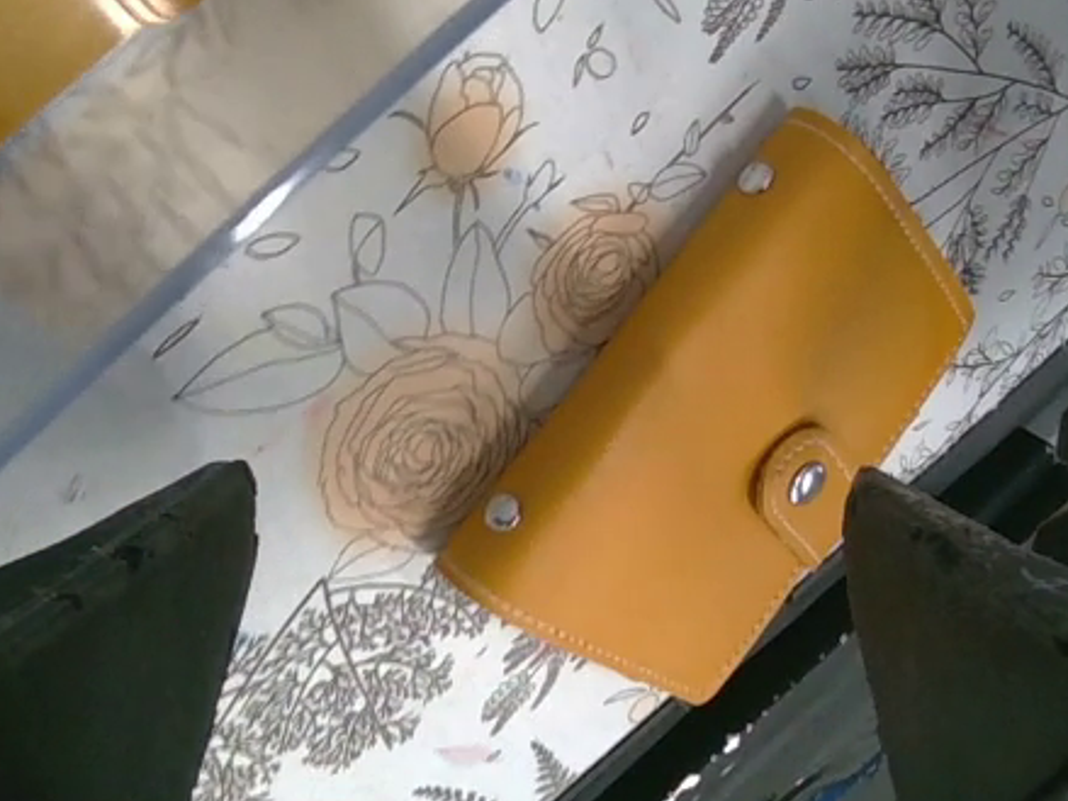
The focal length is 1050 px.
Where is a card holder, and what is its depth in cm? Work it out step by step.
Pixel: (638, 546)
Edges: (560, 647), (910, 206)
Apparent size = √((910 − 560)² + (647 − 206)²) = 563 px
Real size ≈ 10.4 cm
Distance from the camera = focal length × real size ÷ apparent size = 1050 × 10.4 ÷ 563 = 19.4 cm
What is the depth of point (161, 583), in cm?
11.4
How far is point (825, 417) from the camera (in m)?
0.208
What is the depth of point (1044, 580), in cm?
9.9
